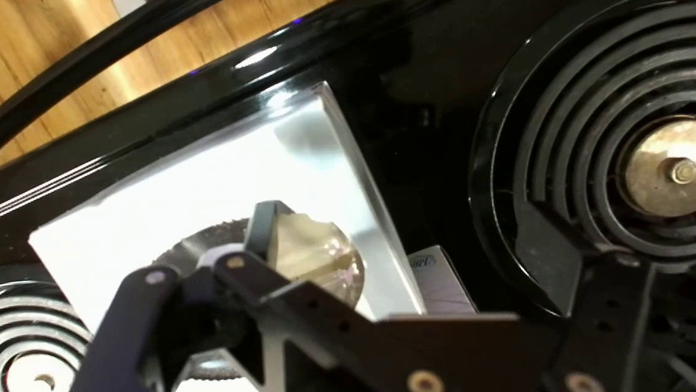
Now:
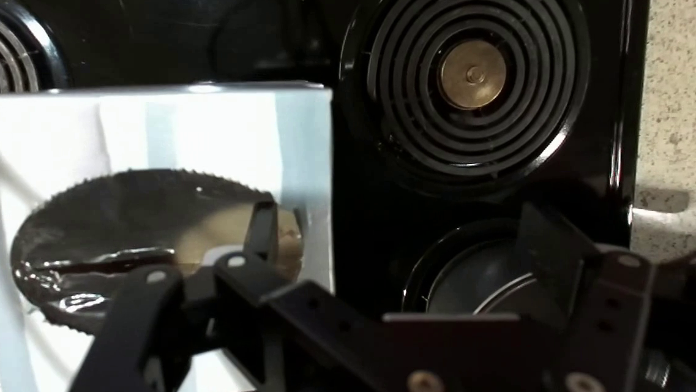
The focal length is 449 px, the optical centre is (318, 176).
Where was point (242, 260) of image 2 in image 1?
on the gripper
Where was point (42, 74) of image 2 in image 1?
hidden
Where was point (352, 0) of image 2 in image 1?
[464, 130]
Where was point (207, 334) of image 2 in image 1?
on the gripper
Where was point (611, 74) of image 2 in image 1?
out of view
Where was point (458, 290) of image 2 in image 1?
out of view
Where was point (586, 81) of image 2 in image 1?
out of view
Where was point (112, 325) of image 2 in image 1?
on the gripper
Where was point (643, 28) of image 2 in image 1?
out of view
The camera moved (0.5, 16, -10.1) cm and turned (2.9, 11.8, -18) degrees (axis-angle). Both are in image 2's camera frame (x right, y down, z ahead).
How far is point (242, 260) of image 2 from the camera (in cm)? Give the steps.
Match in image 1: it moves with the camera, so can't triangulate
Depth ≈ 11.7 cm
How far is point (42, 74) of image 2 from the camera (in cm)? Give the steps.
Match in image 1: hidden, so can't triangulate
Depth ≈ 37.8 cm
